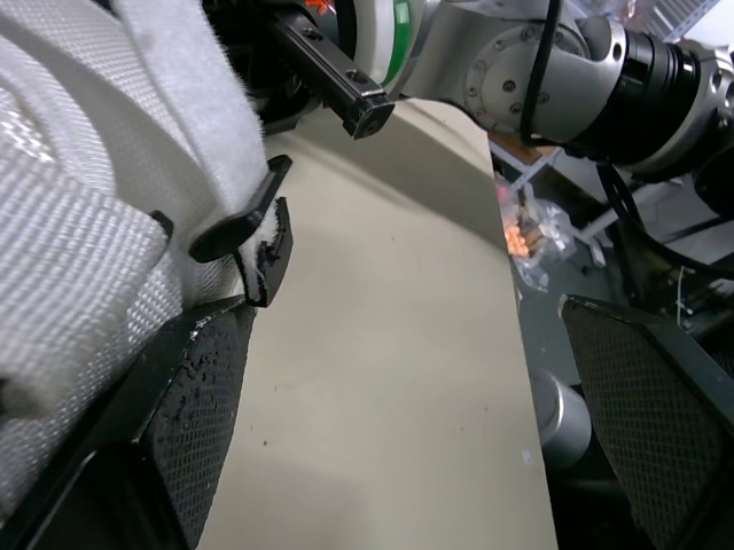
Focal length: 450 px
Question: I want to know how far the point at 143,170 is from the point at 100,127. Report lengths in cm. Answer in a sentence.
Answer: From the point at 143,170 to the point at 100,127 it is 0.8 centimetres.

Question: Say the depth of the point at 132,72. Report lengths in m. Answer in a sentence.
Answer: In this image, the depth of the point at 132,72 is roughly 0.065 metres.

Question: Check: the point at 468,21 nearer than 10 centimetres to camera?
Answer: Nope

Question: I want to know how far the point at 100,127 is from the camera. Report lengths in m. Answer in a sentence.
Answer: The distance from the camera to the point at 100,127 is 0.065 metres.

